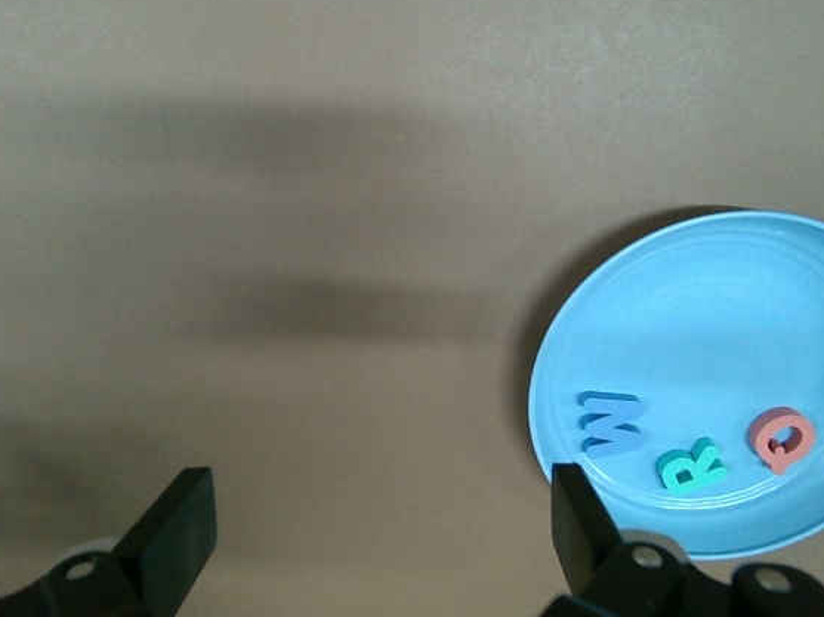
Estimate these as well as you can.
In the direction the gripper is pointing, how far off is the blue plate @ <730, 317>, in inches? 5.3
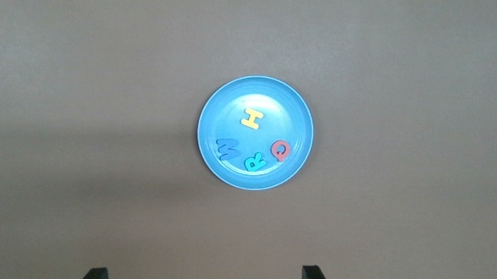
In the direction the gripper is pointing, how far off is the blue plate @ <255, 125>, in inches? 16.5
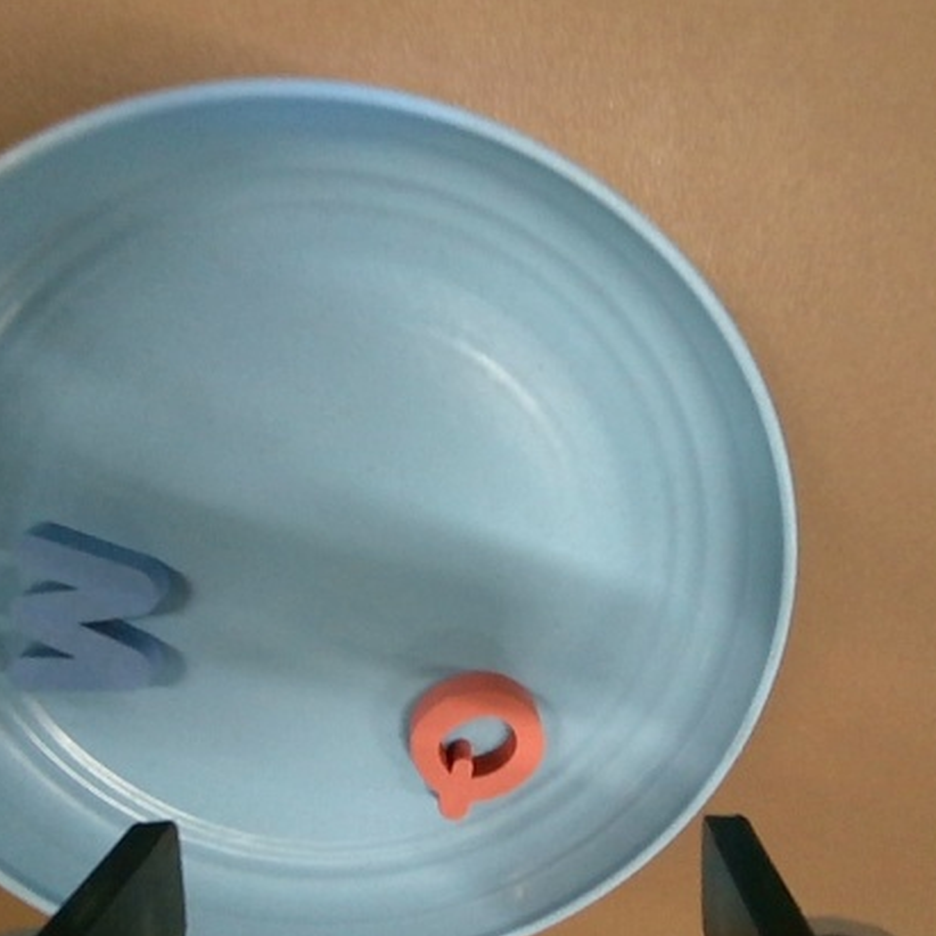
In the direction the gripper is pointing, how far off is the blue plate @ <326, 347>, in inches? 1.1
